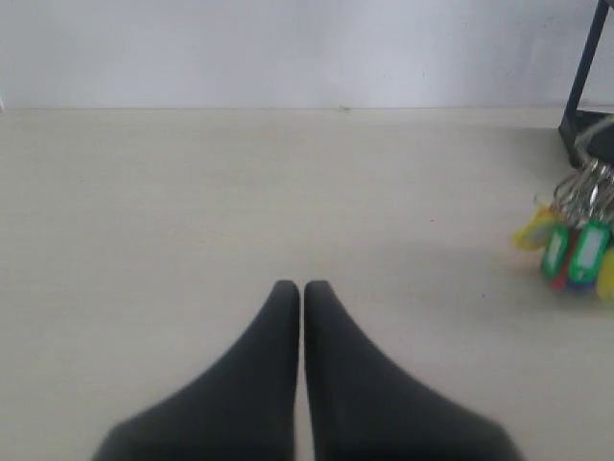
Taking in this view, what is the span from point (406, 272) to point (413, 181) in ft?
0.49

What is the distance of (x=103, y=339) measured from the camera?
1.139 feet

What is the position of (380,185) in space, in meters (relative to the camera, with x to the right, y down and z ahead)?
(0.081, -0.025, 0.506)

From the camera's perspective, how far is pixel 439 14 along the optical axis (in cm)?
60.4

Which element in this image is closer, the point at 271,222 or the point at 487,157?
the point at 271,222

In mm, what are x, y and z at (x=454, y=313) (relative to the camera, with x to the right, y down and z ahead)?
(111, 78, 355)

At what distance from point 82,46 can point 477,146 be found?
21.20 inches

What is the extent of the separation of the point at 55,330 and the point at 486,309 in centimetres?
32.3

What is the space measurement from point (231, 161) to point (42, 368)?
11.73 inches

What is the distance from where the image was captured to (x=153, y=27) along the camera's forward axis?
24.81 inches

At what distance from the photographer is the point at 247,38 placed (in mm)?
634

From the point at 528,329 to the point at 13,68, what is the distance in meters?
0.72

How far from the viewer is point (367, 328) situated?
13.67 inches

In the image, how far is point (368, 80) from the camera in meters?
0.66

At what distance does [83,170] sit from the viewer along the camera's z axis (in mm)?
551

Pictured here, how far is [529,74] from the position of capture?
64.2 centimetres

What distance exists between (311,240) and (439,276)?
0.12 metres

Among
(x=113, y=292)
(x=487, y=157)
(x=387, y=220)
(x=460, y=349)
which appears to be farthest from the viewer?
(x=487, y=157)

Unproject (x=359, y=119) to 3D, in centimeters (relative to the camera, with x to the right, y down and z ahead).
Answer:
(7.5, -12.4, 65.4)

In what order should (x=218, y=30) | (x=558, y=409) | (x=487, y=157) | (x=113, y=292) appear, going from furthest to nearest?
(x=218, y=30) > (x=487, y=157) > (x=113, y=292) > (x=558, y=409)

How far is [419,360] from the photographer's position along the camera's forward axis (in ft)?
1.05

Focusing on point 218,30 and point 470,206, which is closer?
point 470,206

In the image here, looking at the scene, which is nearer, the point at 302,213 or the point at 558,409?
the point at 558,409
